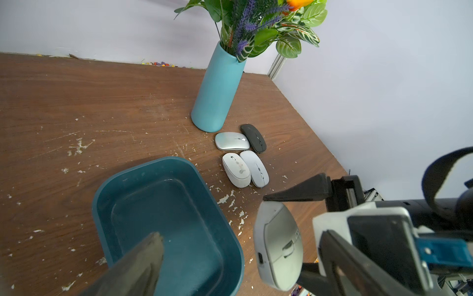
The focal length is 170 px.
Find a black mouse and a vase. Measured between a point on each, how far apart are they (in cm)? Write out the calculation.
Black mouse: at (250, 132), depth ~ 53.3 cm
Vase: at (224, 72), depth ~ 35.8 cm
Difference in the image plane ~ 12.7 cm
Depth difference = 53.3 - 35.8 = 17.5 cm
Straight-line distance = sqrt(difference in the image plane**2 + depth difference**2) = sqrt(12.7**2 + 17.5**2) = 21.6 cm
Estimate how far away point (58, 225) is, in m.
0.251
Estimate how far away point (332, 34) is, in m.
0.680
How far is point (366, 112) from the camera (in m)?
0.651
